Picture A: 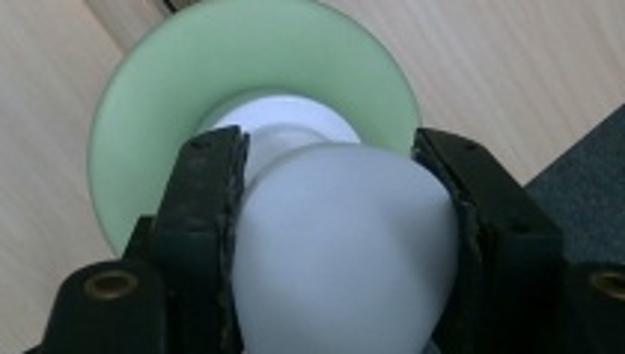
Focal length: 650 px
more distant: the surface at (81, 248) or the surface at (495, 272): the surface at (81, 248)
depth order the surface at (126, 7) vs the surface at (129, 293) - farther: the surface at (126, 7)
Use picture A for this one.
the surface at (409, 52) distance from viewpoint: 45.5 cm
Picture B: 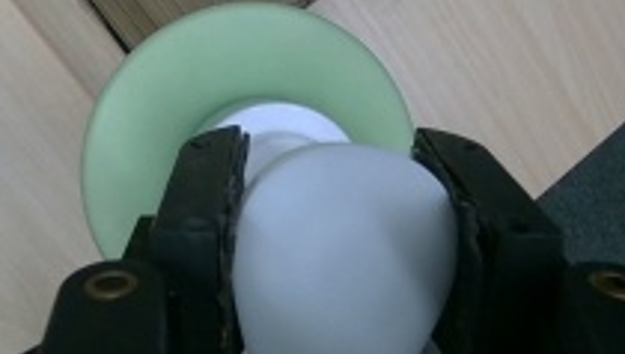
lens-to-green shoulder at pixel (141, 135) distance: 15.8 cm
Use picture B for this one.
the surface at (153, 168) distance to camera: 16.1 cm
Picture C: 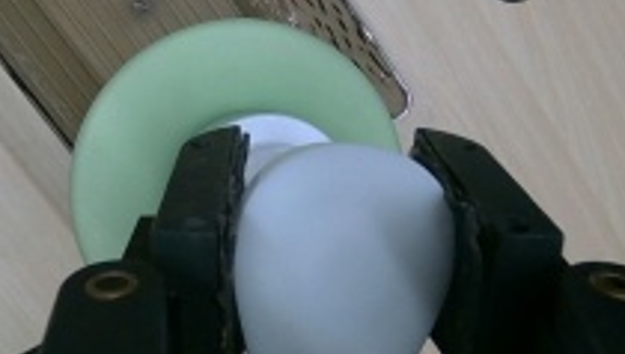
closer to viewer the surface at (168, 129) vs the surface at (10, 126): the surface at (168, 129)
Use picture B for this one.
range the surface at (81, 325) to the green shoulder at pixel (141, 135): 10.0 cm
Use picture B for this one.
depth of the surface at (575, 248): 131.7 cm
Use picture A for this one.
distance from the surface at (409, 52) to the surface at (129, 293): 40.7 cm
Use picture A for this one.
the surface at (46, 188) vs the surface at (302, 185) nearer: the surface at (302, 185)
